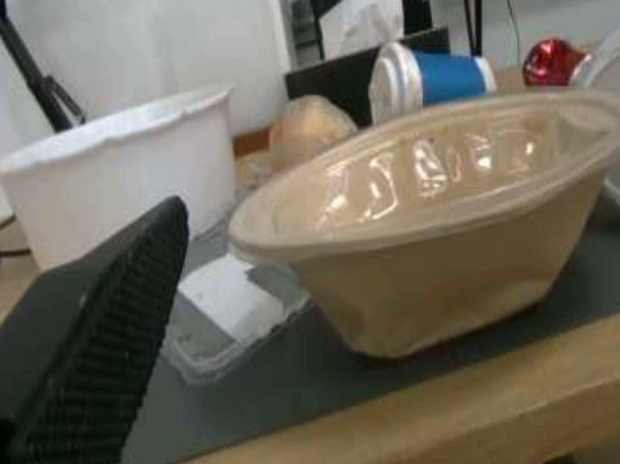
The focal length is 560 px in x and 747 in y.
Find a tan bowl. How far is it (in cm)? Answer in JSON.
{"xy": [438, 222], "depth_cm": 21.2}
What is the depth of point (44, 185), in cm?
44.0
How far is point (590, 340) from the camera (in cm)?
24.4
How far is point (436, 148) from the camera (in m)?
0.333
